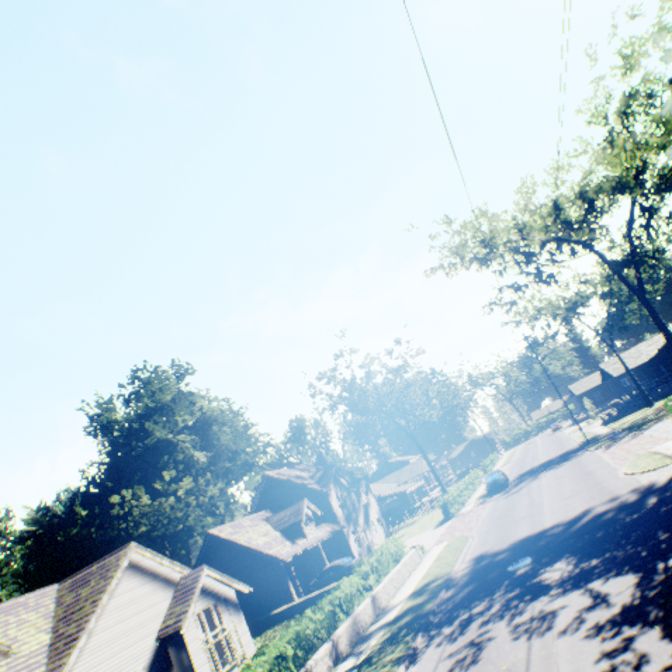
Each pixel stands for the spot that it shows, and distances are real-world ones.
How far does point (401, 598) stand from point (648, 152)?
23664mm

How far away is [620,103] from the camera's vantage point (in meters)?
20.1

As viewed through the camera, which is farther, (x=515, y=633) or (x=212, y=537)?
(x=212, y=537)

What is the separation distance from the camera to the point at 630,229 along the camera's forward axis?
2190cm

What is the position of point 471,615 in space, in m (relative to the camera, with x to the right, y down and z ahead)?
(4.28, 8.85, 13.09)

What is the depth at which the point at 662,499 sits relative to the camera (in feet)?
47.4

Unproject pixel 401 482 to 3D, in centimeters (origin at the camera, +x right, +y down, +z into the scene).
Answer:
(1065, 2406, 6988)

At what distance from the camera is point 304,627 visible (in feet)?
50.1

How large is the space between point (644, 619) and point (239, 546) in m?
29.7

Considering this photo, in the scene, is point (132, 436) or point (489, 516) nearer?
point (489, 516)

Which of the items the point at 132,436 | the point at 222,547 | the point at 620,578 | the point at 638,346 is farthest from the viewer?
the point at 132,436

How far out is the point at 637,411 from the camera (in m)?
46.9

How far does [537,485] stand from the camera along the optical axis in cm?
3103

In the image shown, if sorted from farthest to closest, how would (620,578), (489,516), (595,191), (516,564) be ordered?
(489,516)
(595,191)
(516,564)
(620,578)

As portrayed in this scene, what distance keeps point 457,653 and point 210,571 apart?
1630 centimetres

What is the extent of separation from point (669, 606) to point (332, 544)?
35.2 meters

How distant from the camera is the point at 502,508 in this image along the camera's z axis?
29.1 metres

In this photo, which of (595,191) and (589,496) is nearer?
(589,496)

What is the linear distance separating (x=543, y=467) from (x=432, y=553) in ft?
64.9

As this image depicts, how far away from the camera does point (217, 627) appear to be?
25005 millimetres

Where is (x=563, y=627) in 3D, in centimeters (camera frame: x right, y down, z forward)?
(528, 682, 945)

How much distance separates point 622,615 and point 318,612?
11.9 m

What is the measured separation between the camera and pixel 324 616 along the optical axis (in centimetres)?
1655
